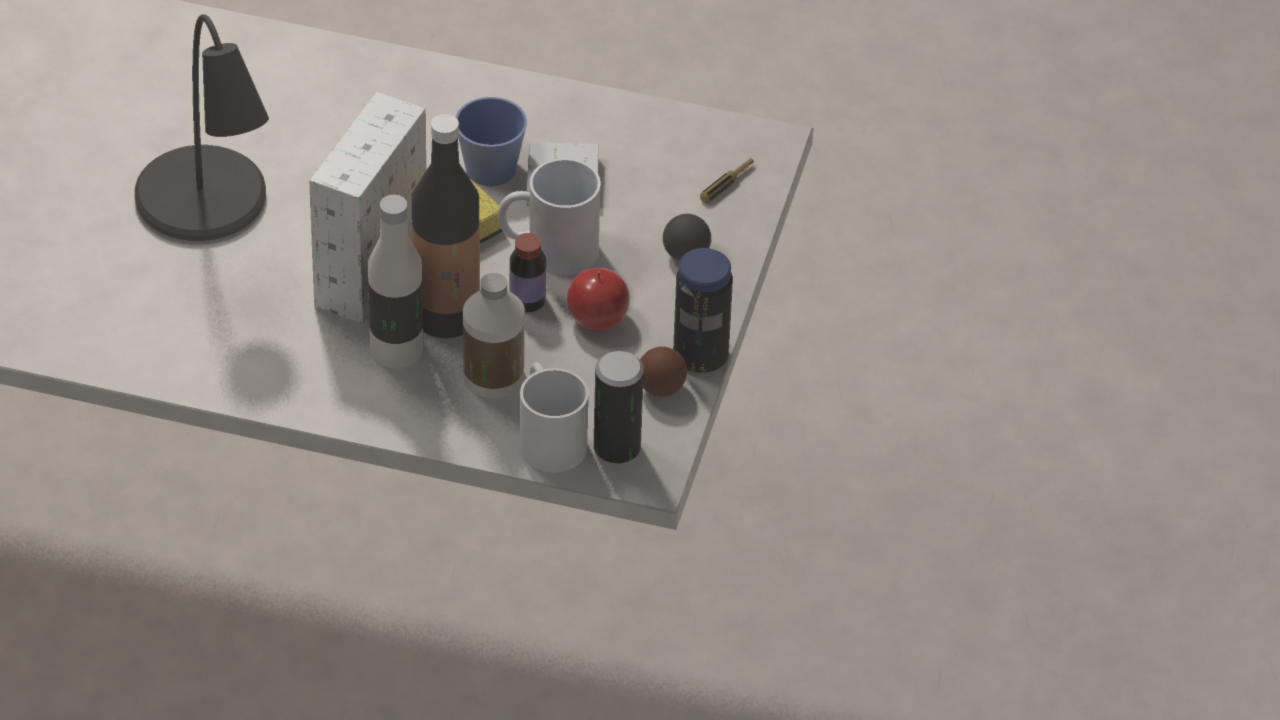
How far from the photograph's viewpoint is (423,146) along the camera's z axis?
524.5 centimetres

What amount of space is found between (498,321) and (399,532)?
99.2cm

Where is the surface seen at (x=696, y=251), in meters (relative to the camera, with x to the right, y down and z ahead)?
(0.063, -0.121, 5.141)

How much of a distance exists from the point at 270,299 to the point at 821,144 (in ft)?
4.861

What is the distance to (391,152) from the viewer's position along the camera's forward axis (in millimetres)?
5159

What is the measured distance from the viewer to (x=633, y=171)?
5.438 m

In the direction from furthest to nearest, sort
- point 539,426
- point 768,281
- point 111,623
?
1. point 768,281
2. point 111,623
3. point 539,426

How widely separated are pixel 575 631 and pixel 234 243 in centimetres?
86.0

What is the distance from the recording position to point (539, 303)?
17.293 feet

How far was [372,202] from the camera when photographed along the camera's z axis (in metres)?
5.152

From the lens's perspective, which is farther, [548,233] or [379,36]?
[379,36]

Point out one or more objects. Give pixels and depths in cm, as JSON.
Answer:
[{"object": "mug", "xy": [561, 214], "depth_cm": 524.4}]

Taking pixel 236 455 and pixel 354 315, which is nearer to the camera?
pixel 354 315

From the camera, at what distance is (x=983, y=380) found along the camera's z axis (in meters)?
6.259

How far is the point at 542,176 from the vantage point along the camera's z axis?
5293 mm

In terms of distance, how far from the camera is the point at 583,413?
5.062 metres

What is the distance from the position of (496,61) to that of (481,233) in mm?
1370

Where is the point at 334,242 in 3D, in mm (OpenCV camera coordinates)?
(-344, -132, 5178)
